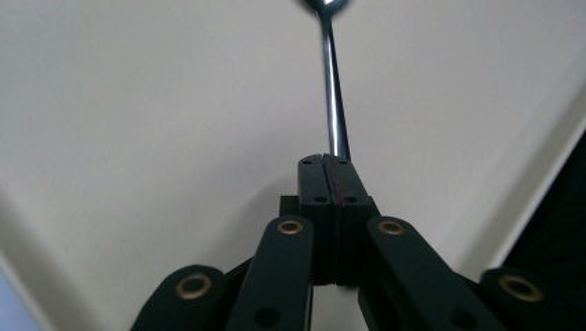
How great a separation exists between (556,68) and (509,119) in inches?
2.00

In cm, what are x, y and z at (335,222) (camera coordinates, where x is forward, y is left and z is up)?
(7.9, -1.1, -1.5)

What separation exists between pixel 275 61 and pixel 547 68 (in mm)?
149

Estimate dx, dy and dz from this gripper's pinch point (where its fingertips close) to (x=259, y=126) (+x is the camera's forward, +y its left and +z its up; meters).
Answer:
(0.020, 0.025, 0.025)

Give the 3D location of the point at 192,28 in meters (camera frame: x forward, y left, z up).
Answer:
(0.152, 0.051, 0.070)

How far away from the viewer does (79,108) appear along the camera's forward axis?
0.13 m

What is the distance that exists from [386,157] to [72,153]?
0.433ft

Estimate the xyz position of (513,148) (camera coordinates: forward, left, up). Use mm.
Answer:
(141, -104, 8)

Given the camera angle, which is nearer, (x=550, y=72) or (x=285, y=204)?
(x=285, y=204)

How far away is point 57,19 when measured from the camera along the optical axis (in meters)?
0.15

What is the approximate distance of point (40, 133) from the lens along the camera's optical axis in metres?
0.12

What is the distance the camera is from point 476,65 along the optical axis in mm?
160

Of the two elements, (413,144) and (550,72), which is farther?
(550,72)

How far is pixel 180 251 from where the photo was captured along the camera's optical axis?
0.362ft

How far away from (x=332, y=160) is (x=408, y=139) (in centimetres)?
5.5

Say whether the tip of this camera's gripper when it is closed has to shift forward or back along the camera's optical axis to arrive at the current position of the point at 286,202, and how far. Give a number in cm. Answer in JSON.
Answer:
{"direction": "back", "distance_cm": 2.3}

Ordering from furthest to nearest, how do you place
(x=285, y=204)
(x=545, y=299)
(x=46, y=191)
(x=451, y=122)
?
(x=451, y=122), (x=46, y=191), (x=285, y=204), (x=545, y=299)

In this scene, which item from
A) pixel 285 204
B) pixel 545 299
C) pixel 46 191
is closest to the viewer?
pixel 545 299

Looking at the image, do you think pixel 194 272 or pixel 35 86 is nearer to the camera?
pixel 194 272

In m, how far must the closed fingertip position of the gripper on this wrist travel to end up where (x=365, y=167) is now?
0.03

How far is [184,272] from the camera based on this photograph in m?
0.06

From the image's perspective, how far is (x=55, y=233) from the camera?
109 mm

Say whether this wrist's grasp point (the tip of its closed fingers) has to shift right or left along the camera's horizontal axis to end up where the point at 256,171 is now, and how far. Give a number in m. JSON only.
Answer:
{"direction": "left", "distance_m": 0.025}

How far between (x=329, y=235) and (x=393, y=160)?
0.218 feet

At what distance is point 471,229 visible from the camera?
0.12 m

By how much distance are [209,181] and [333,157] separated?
52 millimetres

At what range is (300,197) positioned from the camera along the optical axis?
83 mm
